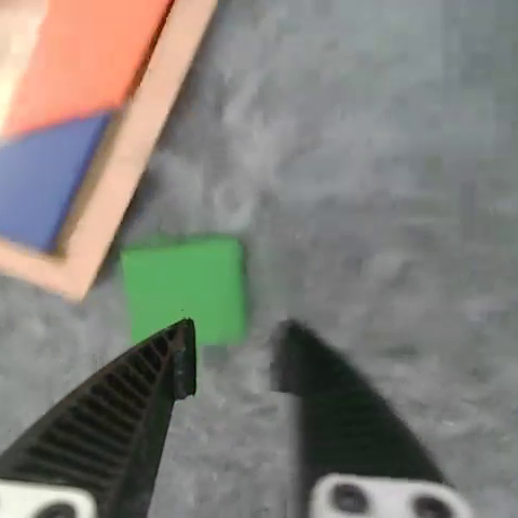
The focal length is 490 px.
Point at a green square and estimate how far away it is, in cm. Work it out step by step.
Position in the image: (186, 287)
Edges: (124, 293), (246, 289)
Span in pixels = √((246 - 124)² + (293 - 289)²) = 122 px
Actual span ≈ 3.8 cm
Distance from the camera = focal length × actual span / span in pixels = 490 × 3.8 / 122 = 15.3 cm
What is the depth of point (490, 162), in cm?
15.1
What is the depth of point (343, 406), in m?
0.097
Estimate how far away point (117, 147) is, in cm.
13.5
